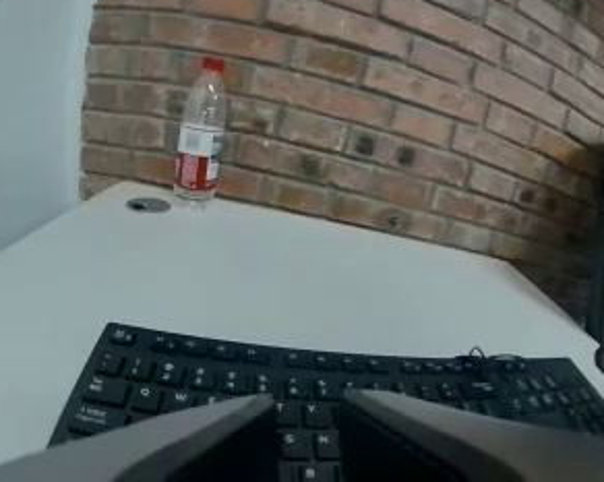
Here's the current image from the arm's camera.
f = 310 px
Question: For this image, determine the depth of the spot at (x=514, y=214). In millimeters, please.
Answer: That's 580 millimeters.

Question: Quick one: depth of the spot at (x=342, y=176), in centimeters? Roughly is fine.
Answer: Close to 54 centimeters.

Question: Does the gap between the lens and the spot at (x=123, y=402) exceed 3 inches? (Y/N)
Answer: Y

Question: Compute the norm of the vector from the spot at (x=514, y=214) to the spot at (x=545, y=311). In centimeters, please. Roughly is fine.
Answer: 23 centimeters

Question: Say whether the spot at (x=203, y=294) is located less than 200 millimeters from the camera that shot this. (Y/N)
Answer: N

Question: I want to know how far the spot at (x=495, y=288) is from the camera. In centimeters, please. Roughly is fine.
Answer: I'd estimate 47 centimeters.

